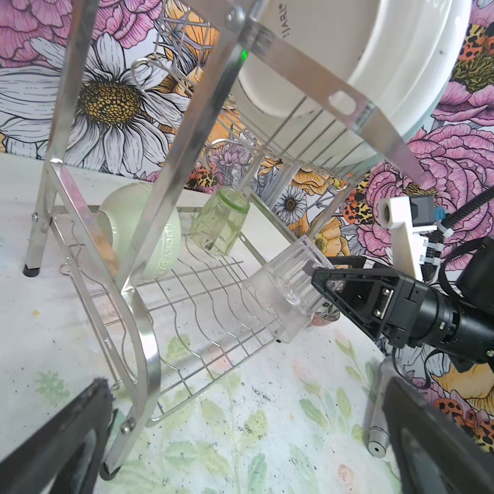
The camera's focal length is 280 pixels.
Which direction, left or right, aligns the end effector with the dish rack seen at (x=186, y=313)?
left
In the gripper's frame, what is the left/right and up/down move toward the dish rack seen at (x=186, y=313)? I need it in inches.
left 3.6 in / down 7.9 in
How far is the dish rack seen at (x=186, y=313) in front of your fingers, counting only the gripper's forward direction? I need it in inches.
10.7 in
